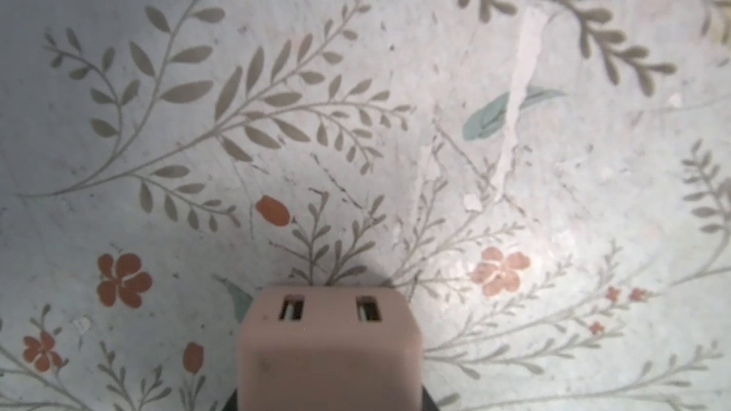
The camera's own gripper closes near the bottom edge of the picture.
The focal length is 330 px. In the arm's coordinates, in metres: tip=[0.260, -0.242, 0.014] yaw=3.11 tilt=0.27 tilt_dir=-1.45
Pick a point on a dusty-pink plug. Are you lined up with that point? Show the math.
Dusty-pink plug: at (330, 375)
Where the gripper would land: (325, 401)
Gap right in the image ≈ 0.002 m
Gap up in the image ≈ 0.023 m
Image right, in the arm's axes = (cos(yaw), sin(yaw)) = (cos(3.11), sin(3.11)) = (-1.000, 0.032)
Image up, in the arm's axes = (-sin(yaw), cos(yaw)) = (-0.032, -1.000)
Move = gap right × image right + gap up × image up = 0.002 × (-1.000, 0.032) + 0.023 × (-0.032, -1.000) = (-0.003, -0.023) m
Goal = tip + move = (0.260, -0.242) + (-0.003, -0.023) = (0.257, -0.265) m
Length of the move = √((-0.003)² + (-0.023)²) = 0.023 m
Lined up (within 0.02 m)? 0.023 ≥ 0.02, so no
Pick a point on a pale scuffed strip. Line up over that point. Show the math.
Pale scuffed strip: at (523, 64)
Where the gripper would land: (325, 401)
Gap right in the image ≈ 0.047 m
Gap up in the image ≈ 0.085 m
Image right, in the arm's axes = (cos(yaw), sin(yaw)) = (cos(3.11), sin(3.11)) = (-1.000, 0.032)
Image up, in the arm's axes = (-sin(yaw), cos(yaw)) = (-0.032, -1.000)
Move = gap right × image right + gap up × image up = 0.047 × (-1.000, 0.032) + 0.085 × (-0.032, -1.000) = (-0.050, -0.083) m
Goal = tip + move = (0.260, -0.242) + (-0.050, -0.083) = (0.210, -0.325) m
Length of the move = √((-0.050)² + (-0.083)²) = 0.097 m
Already lined up (within 0.02 m)? 0.097 ≥ 0.02, so no
